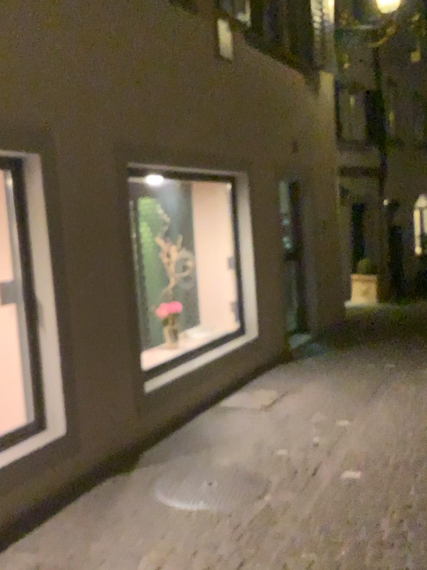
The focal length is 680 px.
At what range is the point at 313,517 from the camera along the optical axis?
3522mm

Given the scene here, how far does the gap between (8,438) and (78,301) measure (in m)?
0.97

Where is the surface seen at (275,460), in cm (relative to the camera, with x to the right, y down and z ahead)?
(40, 113, 441)

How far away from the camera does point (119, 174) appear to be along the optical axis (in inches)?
192

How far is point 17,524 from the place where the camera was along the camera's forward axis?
3.66 m

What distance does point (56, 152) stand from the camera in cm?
420

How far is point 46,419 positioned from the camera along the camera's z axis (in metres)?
4.15

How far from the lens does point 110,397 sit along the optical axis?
4.71 metres

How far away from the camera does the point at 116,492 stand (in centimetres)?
401

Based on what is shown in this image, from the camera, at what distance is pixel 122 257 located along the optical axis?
485 centimetres

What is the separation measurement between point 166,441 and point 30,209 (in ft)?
6.34

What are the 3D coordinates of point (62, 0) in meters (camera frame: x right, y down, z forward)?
(-0.96, -1.81, 4.31)

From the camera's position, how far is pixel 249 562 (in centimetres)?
313

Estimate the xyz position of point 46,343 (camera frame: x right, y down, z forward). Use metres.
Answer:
(-1.02, 0.35, 4.13)
